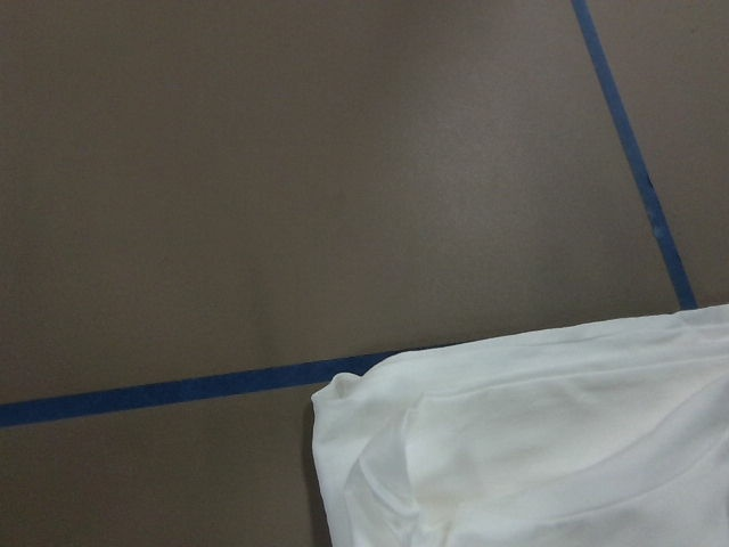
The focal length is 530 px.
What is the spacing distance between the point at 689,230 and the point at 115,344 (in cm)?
30.4

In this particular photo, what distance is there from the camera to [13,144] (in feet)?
0.879

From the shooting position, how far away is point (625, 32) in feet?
1.111

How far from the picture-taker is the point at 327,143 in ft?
0.944

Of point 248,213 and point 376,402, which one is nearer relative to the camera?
point 376,402

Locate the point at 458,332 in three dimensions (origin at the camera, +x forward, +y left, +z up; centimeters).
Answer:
(25.9, -4.6, -2.7)

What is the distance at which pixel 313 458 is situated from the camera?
0.231m

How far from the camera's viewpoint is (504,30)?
0.329m

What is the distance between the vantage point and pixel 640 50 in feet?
1.099

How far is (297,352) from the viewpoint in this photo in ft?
0.811

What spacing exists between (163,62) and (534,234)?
224 millimetres

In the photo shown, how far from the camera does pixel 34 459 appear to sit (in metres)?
0.220

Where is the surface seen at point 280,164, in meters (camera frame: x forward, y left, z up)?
(0.280, 0.045, 0.059)

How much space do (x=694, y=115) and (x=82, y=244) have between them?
35.3cm

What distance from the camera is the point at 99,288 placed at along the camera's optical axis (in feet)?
0.814

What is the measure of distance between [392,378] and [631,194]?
176 millimetres

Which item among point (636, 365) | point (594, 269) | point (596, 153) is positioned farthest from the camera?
point (596, 153)

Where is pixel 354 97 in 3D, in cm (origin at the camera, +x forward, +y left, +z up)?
(30.0, 0.6, 10.1)

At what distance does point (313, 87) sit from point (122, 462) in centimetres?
21.3

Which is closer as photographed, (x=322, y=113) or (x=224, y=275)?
(x=224, y=275)

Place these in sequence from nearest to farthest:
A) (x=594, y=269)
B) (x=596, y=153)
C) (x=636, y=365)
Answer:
(x=636, y=365)
(x=594, y=269)
(x=596, y=153)

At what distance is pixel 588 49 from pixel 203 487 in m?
0.328

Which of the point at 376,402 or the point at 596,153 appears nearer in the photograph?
the point at 376,402
